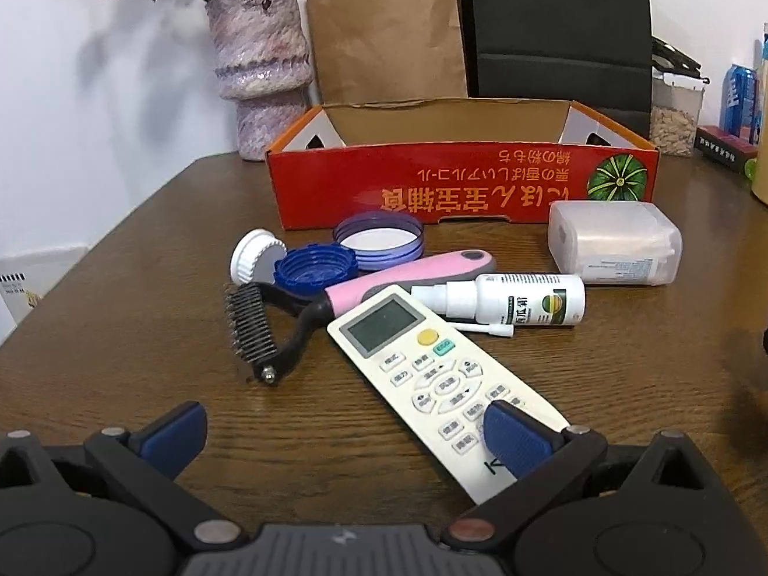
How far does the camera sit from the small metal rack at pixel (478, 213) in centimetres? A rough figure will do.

This image doesn't seem to have a small metal rack in it.

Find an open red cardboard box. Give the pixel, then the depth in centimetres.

(460, 182), 33 centimetres

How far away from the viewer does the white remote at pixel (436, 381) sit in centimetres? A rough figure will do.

I'd estimate 18 centimetres.

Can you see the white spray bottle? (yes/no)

Yes

